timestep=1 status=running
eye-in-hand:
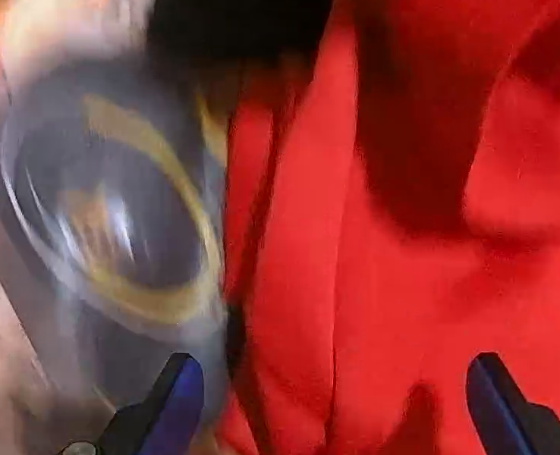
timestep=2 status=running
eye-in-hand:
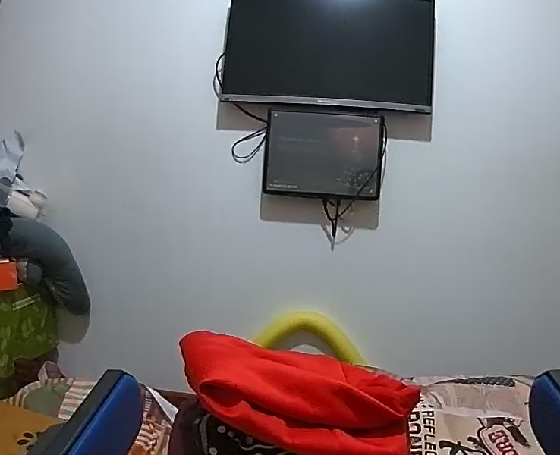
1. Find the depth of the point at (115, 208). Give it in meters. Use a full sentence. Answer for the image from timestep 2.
The distance between the lens and the point at (115, 208) is 1.69 m.
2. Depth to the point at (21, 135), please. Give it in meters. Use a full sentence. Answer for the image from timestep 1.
The point at (21, 135) sits 0.15 m from the camera.
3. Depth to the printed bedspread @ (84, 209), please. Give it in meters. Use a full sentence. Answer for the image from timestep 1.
The depth at the printed bedspread @ (84, 209) is 0.15 m.
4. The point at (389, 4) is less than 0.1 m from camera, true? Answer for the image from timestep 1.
no
